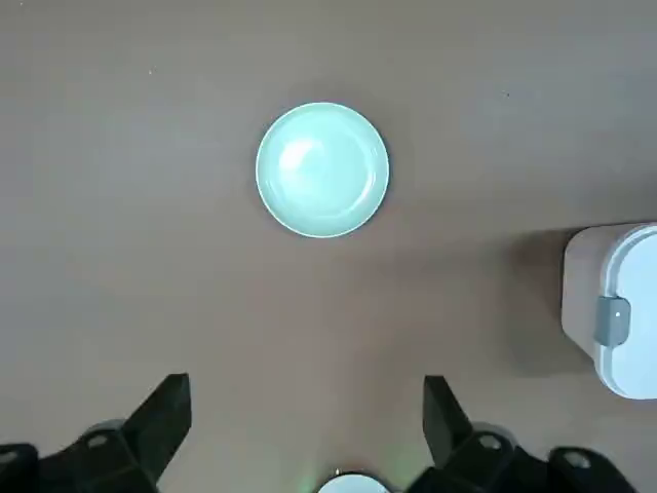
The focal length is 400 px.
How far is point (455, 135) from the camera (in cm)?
61.1
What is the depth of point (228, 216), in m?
0.636
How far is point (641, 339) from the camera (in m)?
0.520
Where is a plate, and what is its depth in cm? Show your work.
Pixel: (322, 168)
Opposite edges: (322, 103), (322, 237)
Size in pixels = 237 - 103 = 134 px
Actual size: about 19.9 cm
Distance = focal length * actual size / size in pixels = 400 * 19.9 / 134 = 59.4 cm
